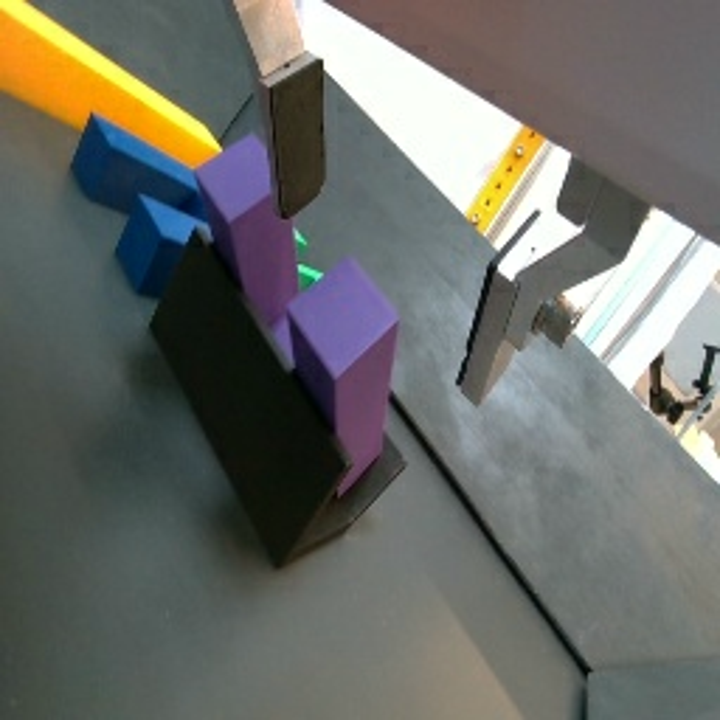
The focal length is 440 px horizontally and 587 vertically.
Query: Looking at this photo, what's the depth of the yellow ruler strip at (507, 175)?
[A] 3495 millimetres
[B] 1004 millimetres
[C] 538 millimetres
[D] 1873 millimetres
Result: [C] 538 millimetres
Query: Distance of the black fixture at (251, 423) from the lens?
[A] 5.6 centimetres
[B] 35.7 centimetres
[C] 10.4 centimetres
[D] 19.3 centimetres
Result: [D] 19.3 centimetres
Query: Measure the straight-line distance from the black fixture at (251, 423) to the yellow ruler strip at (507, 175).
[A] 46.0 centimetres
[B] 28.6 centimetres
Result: [A] 46.0 centimetres
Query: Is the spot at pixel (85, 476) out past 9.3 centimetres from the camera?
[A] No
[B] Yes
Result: [B] Yes
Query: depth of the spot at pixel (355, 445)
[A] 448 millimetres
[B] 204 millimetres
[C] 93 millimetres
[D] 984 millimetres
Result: [B] 204 millimetres
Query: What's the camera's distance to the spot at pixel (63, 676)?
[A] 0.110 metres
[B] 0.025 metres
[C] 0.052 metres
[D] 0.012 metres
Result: [A] 0.110 metres
